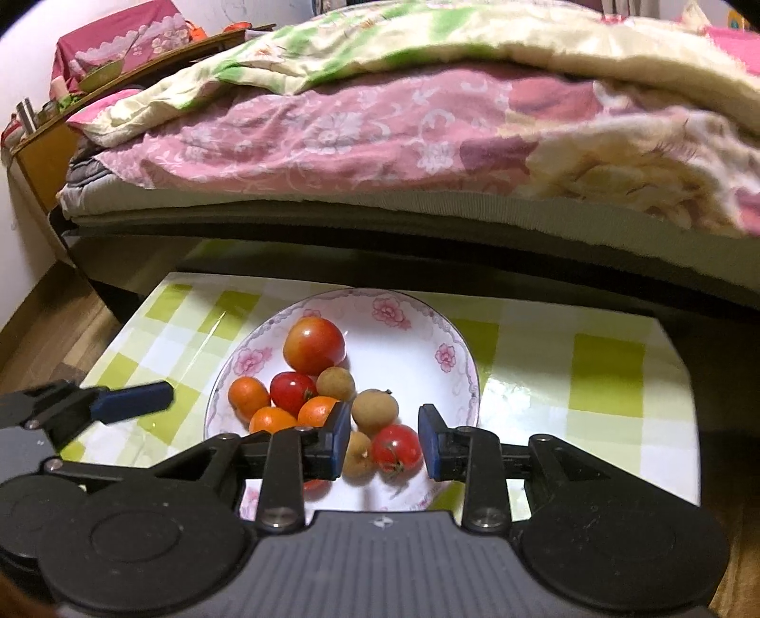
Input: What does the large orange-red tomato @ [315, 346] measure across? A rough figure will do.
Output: about 4 centimetres
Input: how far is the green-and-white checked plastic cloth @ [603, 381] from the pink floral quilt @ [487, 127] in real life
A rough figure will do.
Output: about 18 centimetres
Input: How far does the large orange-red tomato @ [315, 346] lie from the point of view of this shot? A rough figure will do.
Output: about 23 centimetres
